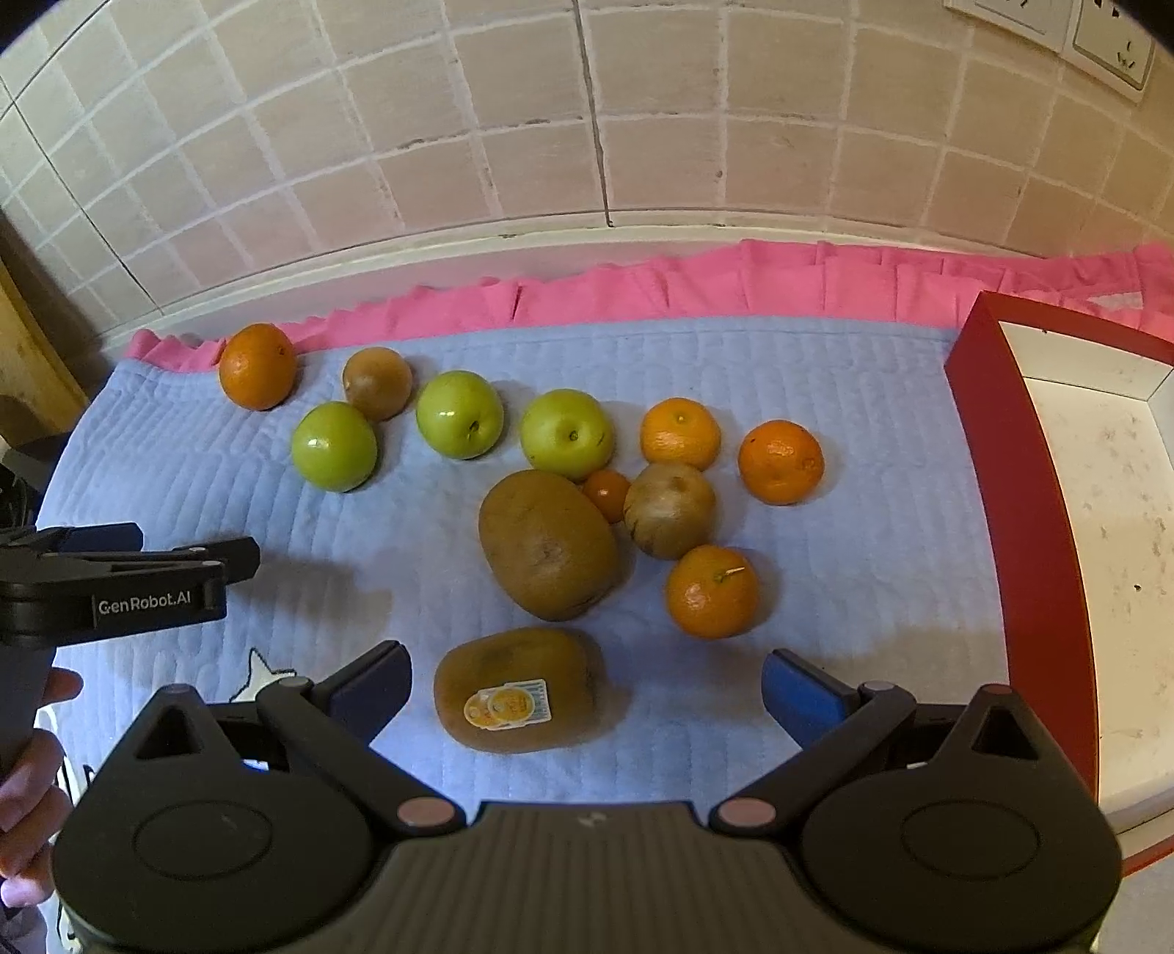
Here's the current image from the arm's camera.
**In relation to the brown round fruit at pixel 377,383, is the red-rimmed box at pixel 1028,470 right or left in the image?**
right

**If the robot picked up the pink ruffle and carried it over to the red-rimmed box at pixel 1028,470, would it move up or down in the image?**
down

**Answer up or down. In the frame, which way is the stickered kiwi from the pink ruffle?**
down

**Toward which side of the frame must the red-rimmed box at pixel 1028,470 be moved to get to the pink ruffle? Say left or right.**
left

